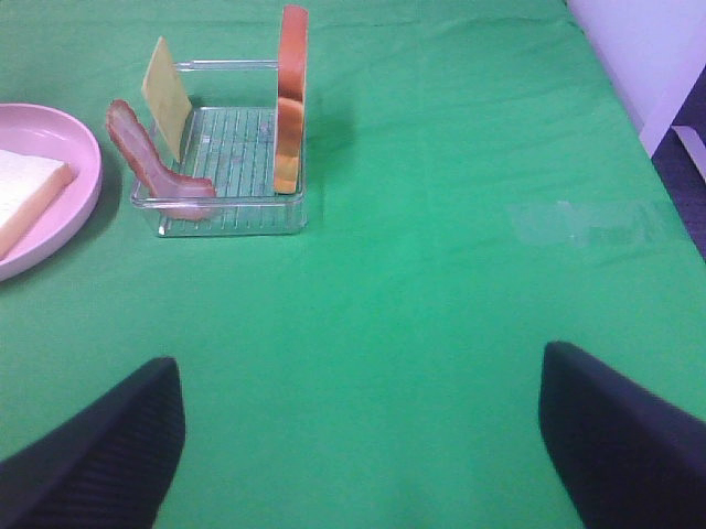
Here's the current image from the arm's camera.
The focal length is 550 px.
Query: From where this photo was taken, how far away is the bacon located at (128,135)?
Result: 40.9 cm
Query: Gripper needs to face the bacon located at (128,135). What's the shift across and up/down?
Result: 15.9 cm left; 0.2 cm up
